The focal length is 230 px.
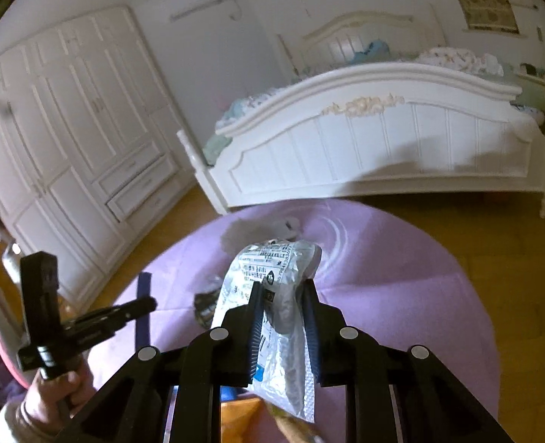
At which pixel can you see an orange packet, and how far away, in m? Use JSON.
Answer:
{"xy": [236, 421], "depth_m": 0.152}

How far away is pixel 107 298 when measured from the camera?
1.47m

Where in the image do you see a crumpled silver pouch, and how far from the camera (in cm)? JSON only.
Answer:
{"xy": [274, 265], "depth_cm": 12.4}

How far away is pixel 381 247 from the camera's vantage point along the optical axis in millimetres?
251

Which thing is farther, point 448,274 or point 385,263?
point 385,263

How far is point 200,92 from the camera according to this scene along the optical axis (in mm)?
2412

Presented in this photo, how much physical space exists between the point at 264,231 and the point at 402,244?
0.20 m

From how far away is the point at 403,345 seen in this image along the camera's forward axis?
0.16 meters

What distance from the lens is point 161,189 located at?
2212mm

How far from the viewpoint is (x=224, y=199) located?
1.41 m

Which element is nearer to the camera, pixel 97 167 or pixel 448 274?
pixel 448 274

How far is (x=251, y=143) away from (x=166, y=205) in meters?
1.56

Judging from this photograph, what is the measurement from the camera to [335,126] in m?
0.86

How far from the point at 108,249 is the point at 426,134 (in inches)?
92.11

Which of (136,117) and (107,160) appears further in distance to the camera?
(136,117)

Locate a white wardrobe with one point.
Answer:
(69,133)

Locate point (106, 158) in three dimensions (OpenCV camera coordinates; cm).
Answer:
(-151.4, -59.4, 169.5)

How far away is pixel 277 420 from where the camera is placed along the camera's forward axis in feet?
0.48

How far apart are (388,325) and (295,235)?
183 millimetres

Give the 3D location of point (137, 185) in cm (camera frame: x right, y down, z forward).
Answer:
(-128.8, -35.9, 197.5)
